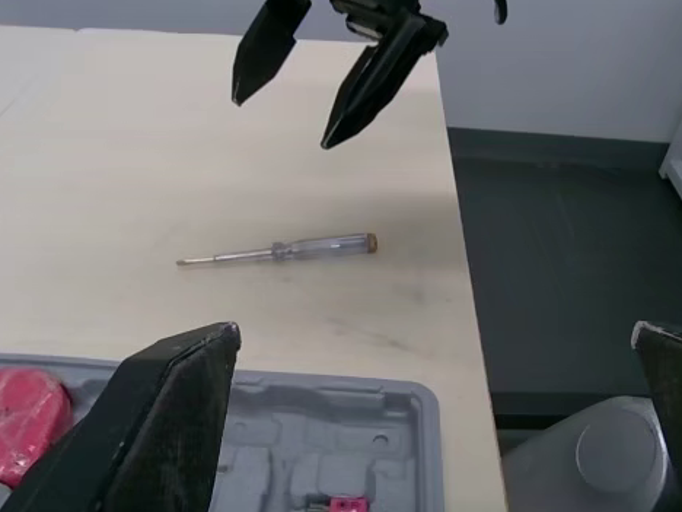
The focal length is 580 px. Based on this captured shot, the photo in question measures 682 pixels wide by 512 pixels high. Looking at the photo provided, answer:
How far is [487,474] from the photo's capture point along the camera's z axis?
0.273 m

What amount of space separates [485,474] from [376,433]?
5.8cm

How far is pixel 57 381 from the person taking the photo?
0.291 m

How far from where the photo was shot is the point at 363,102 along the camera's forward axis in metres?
0.279

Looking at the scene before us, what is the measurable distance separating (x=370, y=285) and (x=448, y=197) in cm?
11.5

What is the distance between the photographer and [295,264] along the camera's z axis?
383 mm

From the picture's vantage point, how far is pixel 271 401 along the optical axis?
0.290 metres

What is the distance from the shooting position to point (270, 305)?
35.5cm

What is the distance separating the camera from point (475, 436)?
288 millimetres

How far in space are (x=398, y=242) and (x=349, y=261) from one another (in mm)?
41

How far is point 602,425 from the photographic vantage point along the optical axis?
1.192 feet

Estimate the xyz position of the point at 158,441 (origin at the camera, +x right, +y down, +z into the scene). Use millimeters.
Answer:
(-21, 22, 67)

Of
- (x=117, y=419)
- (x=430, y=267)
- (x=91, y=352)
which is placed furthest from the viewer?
(x=430, y=267)

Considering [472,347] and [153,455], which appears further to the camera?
[472,347]

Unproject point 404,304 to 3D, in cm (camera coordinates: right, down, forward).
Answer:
(4.1, 3.1, 36.0)

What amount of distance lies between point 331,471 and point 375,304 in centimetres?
12.5

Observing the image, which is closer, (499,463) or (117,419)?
(117,419)

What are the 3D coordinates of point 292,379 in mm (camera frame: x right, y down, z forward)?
(-24, 63, 291)

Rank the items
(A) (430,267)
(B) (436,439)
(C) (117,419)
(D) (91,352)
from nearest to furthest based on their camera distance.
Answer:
(C) (117,419)
(B) (436,439)
(D) (91,352)
(A) (430,267)

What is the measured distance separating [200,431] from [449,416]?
23.8 centimetres

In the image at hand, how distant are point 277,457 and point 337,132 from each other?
15.8 cm

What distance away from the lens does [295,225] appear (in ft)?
1.350
